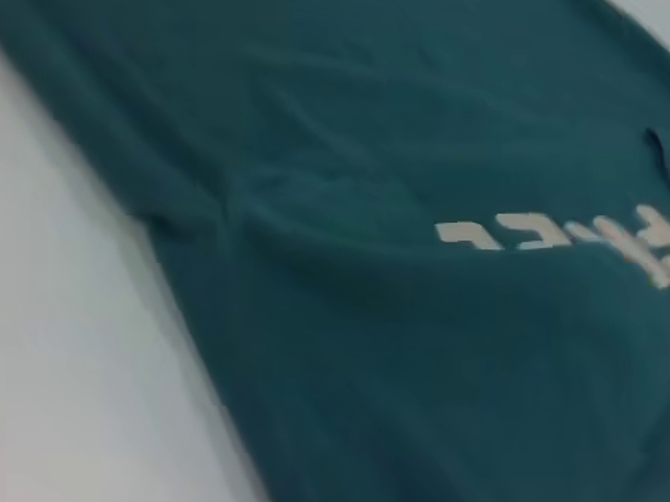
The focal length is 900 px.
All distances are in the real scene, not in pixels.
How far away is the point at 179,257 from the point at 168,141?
0.077 meters

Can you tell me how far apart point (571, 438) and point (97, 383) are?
16.7 centimetres

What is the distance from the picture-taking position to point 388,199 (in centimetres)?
41.1

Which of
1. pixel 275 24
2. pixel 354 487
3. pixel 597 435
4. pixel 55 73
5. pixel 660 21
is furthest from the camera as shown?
pixel 660 21

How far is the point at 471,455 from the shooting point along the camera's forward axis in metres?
0.306

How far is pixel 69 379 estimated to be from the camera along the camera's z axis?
28.1 centimetres

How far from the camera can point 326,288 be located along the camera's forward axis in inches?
13.54

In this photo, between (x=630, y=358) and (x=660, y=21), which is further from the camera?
(x=660, y=21)

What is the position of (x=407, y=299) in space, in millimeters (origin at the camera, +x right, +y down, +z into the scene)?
(28, 19, 354)

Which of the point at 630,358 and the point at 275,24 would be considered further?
the point at 275,24

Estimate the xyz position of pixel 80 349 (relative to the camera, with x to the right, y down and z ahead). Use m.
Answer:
(-0.083, 0.032, 0.292)

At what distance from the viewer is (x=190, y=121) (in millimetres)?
411

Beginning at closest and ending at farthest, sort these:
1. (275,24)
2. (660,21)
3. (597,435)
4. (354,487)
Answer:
1. (354,487)
2. (597,435)
3. (275,24)
4. (660,21)

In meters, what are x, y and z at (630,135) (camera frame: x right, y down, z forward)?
(0.175, -0.069, 0.553)

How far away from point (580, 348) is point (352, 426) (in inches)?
4.62

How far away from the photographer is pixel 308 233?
35.5 cm

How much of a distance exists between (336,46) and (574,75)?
17.6 cm

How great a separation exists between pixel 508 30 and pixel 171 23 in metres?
0.256

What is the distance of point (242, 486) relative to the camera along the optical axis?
27.3 centimetres

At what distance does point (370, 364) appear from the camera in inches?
12.74

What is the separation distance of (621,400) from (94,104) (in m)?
0.251

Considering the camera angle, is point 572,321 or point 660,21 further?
point 660,21

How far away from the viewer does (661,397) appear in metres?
0.363
